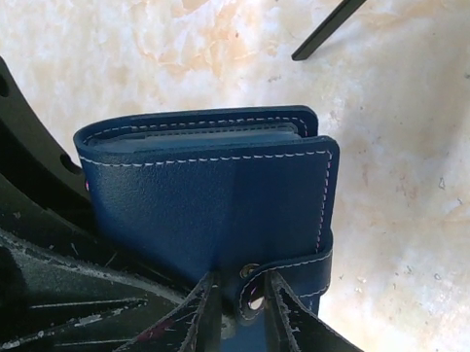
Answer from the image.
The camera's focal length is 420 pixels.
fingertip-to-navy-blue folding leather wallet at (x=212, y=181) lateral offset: Left by 0.8cm
